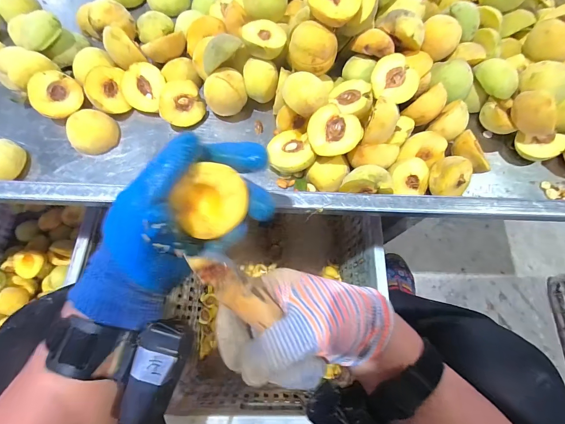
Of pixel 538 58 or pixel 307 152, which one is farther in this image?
pixel 538 58

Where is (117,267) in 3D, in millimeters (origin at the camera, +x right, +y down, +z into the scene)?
(-113, 38, 209)

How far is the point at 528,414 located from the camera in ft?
0.856

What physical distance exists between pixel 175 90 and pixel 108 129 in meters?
0.099

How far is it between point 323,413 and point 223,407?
0.268m

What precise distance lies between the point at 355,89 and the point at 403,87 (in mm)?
59

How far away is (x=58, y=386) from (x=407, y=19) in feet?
1.605

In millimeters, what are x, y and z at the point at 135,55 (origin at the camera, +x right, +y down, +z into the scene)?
(-198, -211, 412)

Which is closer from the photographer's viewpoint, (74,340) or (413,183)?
(74,340)

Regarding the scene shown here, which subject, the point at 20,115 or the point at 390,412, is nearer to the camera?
the point at 390,412

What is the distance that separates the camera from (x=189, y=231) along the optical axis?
0.766ft

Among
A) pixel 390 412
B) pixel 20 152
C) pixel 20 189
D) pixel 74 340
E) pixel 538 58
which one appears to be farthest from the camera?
pixel 538 58

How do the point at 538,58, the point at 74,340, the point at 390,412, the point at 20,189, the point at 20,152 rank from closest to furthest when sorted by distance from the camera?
the point at 74,340
the point at 390,412
the point at 20,189
the point at 20,152
the point at 538,58

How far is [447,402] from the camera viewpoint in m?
0.227

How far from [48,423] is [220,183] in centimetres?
18.9

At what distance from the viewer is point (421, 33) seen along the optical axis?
387 millimetres

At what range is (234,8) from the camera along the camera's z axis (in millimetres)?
411

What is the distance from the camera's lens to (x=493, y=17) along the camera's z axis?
451 millimetres

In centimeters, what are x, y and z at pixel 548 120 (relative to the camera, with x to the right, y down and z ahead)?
(32.1, -11.1, 36.9)

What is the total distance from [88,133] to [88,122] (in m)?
0.013

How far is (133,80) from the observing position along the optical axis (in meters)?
0.406

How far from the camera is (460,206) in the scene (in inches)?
13.68

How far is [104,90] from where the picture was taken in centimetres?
39.7
